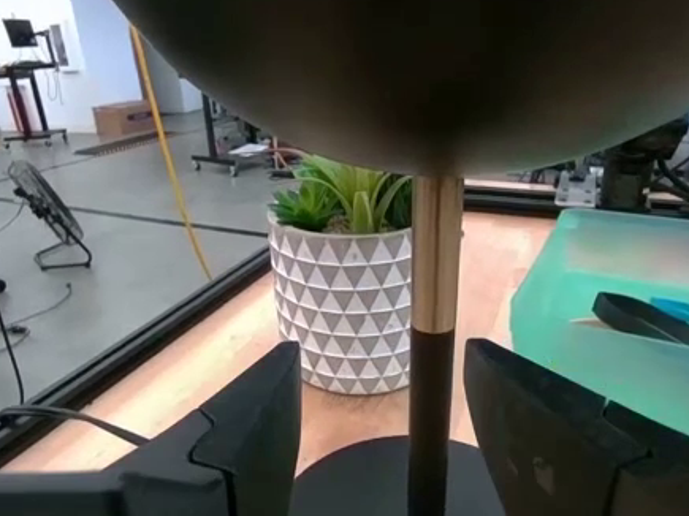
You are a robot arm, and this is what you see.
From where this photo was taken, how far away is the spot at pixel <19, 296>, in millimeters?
The camera is 2324 mm from the spot at pixel <19, 296>.
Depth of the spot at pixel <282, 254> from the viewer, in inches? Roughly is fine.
About 14 in.
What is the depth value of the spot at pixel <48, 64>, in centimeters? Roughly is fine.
The spot at pixel <48, 64> sits about 472 cm away.
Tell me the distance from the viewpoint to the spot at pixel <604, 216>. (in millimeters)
I'd estimate 506 mm.
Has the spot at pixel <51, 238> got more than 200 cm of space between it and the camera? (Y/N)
Y
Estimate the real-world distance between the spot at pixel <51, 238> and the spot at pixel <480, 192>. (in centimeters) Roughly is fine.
Looks like 294 cm.
